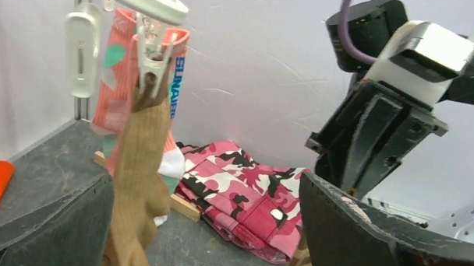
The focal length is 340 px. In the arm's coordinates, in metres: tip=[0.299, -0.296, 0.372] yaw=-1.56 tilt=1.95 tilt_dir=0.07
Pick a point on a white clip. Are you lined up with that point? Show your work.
White clip: pixel (150, 29)
Spot straight below the gripper: below the picture
Gap right in the picture ≈ -0.045 m
Gap up in the picture ≈ 0.122 m
Picture right, in the arm's axes = (cos(yaw), sin(yaw)) = (cos(-1.56), sin(-1.56)) = (0.011, -1.000)
Picture up, in the arm's axes = (-sin(yaw), cos(yaw)) = (1.000, 0.011)
Move = gap right · picture right + gap up · picture up = -0.045 · (0.011, -1.000) + 0.122 · (1.000, 0.011) = (0.122, 0.046) m
Goal = tip + move = (0.299, -0.296) + (0.122, 0.046) = (0.421, -0.250) m
Length of the move = √(0.122² + 0.046²) = 0.130 m
Lined up (within 0.02 m)? 0.130 ≥ 0.02, so no
